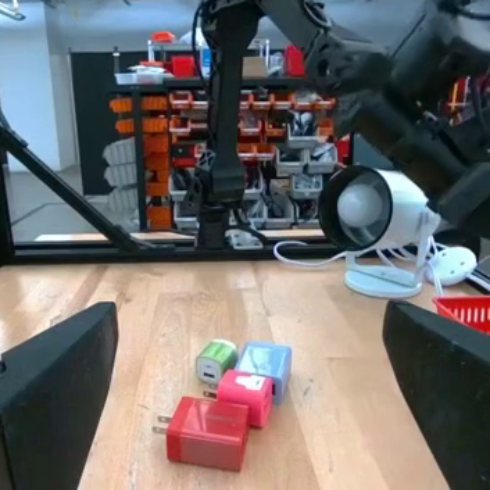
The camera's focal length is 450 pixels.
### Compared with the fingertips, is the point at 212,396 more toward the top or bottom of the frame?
The point at 212,396 is nearer the bottom of the frame than the fingertips.

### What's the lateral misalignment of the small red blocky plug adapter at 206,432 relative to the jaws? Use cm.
Maybe 1.2 cm left.

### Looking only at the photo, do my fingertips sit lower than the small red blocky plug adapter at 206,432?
No.

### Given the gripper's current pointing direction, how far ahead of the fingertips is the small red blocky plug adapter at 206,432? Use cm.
Approx. 15.1 cm.

